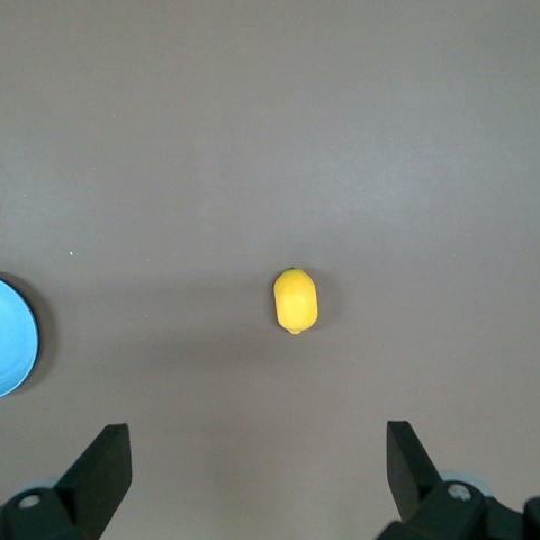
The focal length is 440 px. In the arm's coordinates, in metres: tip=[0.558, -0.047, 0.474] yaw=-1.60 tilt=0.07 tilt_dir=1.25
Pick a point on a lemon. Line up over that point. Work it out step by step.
Lemon: pixel (296, 293)
Where the gripper would land: (298, 287)
Error right in the picture ≈ -0.002 m
Error up in the picture ≈ -0.007 m
Picture right, in the arm's axes = (cos(yaw), sin(yaw)) = (cos(-1.60), sin(-1.60)) = (-0.029, -1.000)
Picture up, in the arm's axes = (-sin(yaw), cos(yaw)) = (1.000, -0.029)
Move = error right · picture right + error up · picture up = -0.002 · (-0.029, -1.000) + (-0.007) · (1.000, -0.029) = (-0.007, 0.002) m
Goal = tip + move = (0.558, -0.047) + (-0.007, 0.002) = (0.551, -0.045) m
Distance to move = √((-0.007)² + 0.002²) = 0.007 m
Lined up before the move (within 0.02 m)? 0.007 < 0.02, so yes
